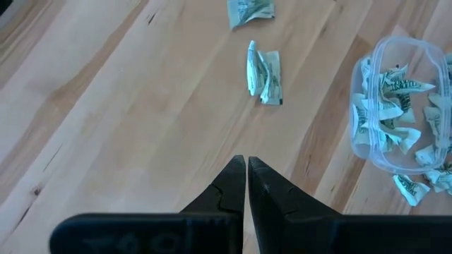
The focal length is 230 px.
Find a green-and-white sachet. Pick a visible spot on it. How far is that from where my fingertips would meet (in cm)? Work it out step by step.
Where the fingertips would meet: at (248, 169), depth ≈ 11.0 cm
Green-and-white sachet: at (245, 10), depth ≈ 25.7 cm
Forward = object depth - fingertip depth = 25.7 - 11.0 = 14.7 cm
Right of the fingertips ≈ 1.0 cm
Down from the fingertips ≈ -15.4 cm
Distance = sqrt(forward^2 + right^2 + down^2) = sqrt(14.7^2 + 1.0^2 + (-15.4)^2) = 21.3 cm
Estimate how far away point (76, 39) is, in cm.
22.2
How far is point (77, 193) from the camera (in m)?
0.214
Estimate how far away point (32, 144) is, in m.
0.208
